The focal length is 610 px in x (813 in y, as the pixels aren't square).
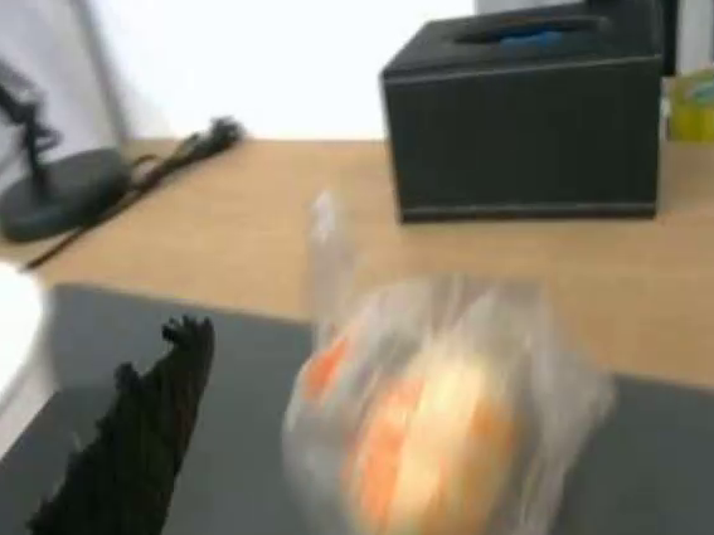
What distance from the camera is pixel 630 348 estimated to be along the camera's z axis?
0.34 meters

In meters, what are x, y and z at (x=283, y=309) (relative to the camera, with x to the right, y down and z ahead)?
(-0.052, 0.024, 0.458)

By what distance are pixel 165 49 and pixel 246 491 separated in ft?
1.95

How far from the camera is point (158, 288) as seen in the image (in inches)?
20.84

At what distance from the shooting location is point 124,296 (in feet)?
1.75

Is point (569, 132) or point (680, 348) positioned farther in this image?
point (569, 132)

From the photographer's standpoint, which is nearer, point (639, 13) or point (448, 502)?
point (448, 502)

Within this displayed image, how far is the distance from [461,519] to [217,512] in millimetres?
157

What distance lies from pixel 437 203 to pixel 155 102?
503 millimetres

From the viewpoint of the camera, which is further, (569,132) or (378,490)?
(569,132)

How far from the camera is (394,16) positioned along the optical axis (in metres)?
0.64

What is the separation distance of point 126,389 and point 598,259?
37.0 centimetres

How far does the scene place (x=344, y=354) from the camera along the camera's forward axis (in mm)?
243

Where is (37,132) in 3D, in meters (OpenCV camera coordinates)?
(-0.339, -0.106, 0.707)

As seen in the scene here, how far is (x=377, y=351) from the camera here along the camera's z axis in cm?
24.0

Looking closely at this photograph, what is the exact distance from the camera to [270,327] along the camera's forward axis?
0.44 meters

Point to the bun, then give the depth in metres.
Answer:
(441, 456), 0.212 metres

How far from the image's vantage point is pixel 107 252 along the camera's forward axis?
24.22 inches
